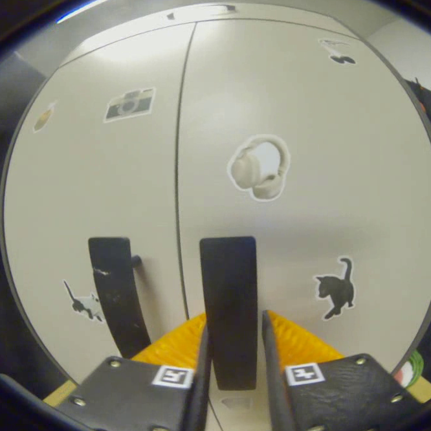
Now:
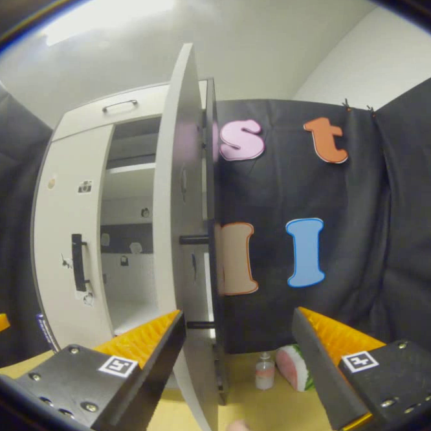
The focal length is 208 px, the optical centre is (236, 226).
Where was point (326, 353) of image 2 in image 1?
on the gripper
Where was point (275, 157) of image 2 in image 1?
hidden
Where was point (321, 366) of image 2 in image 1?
on the gripper
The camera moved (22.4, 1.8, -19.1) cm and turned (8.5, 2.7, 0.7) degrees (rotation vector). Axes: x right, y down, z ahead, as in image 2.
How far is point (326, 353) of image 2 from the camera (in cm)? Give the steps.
In image 1: it moves with the camera, so can't triangulate
Estimated depth ≈ 8.2 cm
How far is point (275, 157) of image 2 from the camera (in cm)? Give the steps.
In image 1: hidden, so can't triangulate
Estimated depth ≈ 81.7 cm
